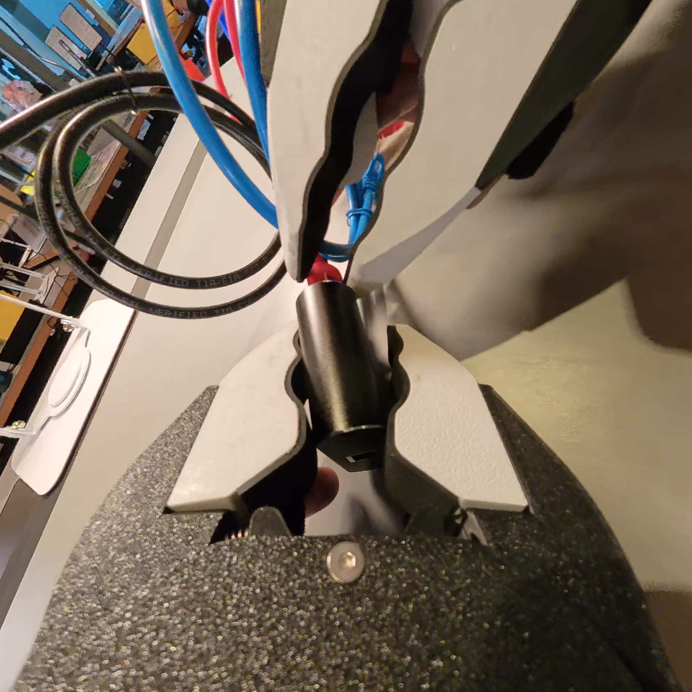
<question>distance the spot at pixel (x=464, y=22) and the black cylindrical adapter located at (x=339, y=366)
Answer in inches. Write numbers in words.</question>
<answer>Three inches</answer>
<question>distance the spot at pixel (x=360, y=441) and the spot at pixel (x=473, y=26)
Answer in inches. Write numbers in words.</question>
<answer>Four inches</answer>
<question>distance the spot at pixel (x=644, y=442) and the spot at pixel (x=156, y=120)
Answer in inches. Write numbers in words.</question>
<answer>Ninety-one inches</answer>
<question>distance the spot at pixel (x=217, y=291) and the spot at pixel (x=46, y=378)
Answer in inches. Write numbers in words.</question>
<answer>Fifty-nine inches</answer>
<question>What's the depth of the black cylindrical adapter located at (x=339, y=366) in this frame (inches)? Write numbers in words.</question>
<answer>Three inches</answer>
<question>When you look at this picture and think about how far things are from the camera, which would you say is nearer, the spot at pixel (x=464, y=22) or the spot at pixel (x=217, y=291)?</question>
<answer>The spot at pixel (x=464, y=22)</answer>
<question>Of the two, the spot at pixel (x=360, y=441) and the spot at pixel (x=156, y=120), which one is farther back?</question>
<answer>The spot at pixel (x=156, y=120)</answer>
